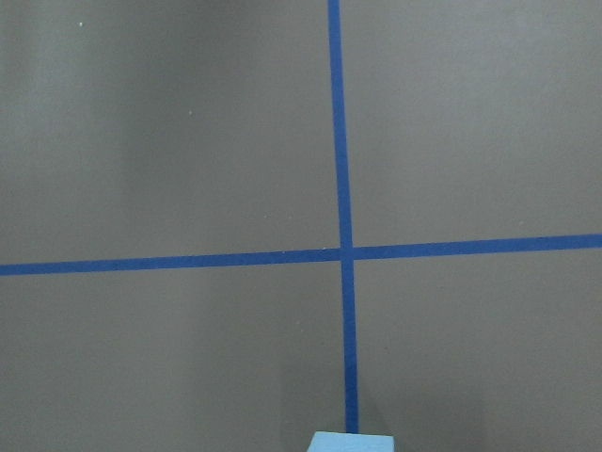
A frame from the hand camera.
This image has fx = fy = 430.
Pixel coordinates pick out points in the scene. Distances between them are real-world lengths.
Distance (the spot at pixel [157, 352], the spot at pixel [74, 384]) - 8.2 centimetres
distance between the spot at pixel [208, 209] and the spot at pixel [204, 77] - 12.0 centimetres
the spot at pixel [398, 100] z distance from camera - 36.4 centimetres
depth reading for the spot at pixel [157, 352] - 37.1 centimetres
